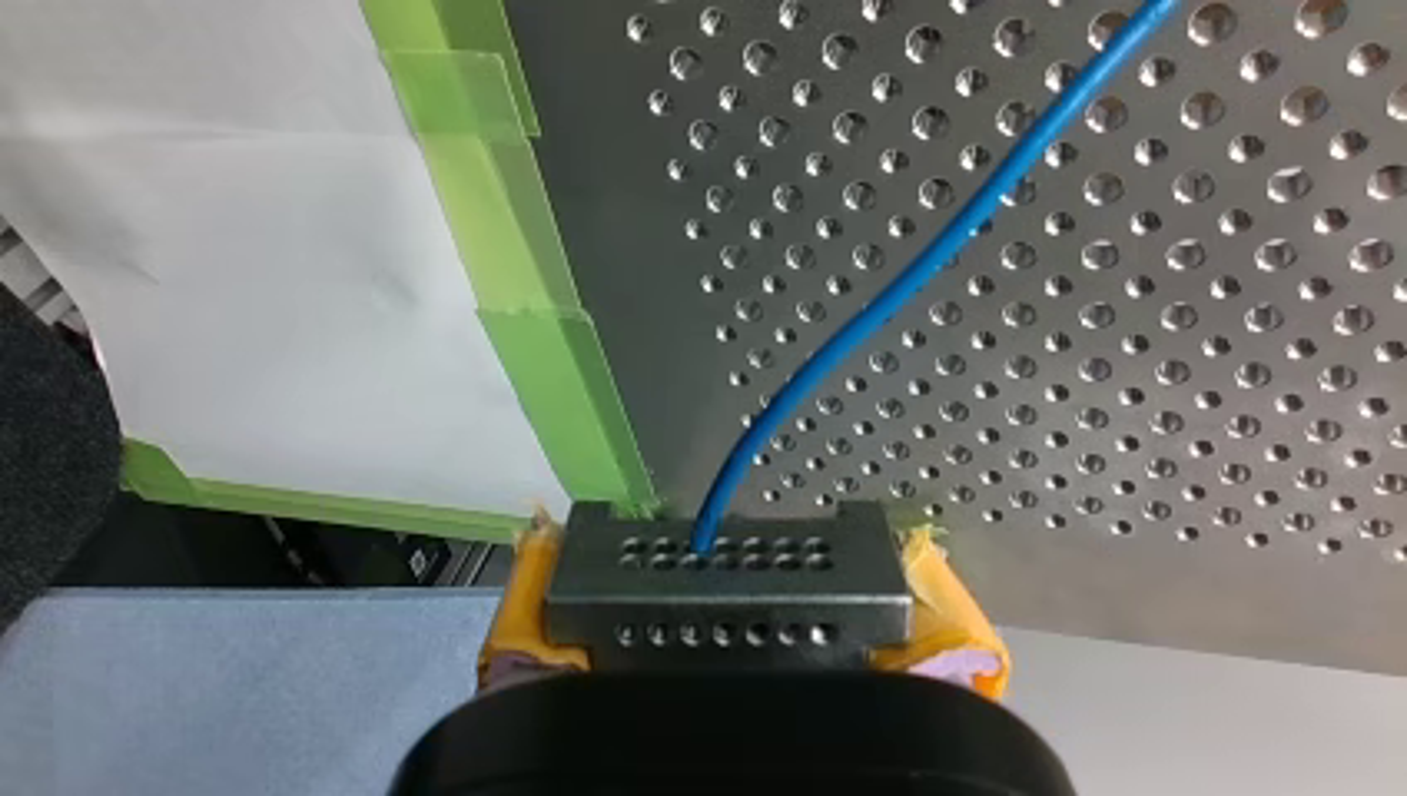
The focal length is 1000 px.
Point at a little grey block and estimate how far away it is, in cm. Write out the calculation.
Pixel: (731, 615)
Endpoints: (552, 585), (904, 585)
Span in pixels = 904 - 552 = 352 px
Physical span ≈ 3.9 cm
Distance = focal length × physical span / span in pixels = 1000 × 3.9 / 352 = 11.1 cm
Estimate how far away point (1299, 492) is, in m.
0.298
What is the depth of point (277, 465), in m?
0.483
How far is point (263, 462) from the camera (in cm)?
48.6
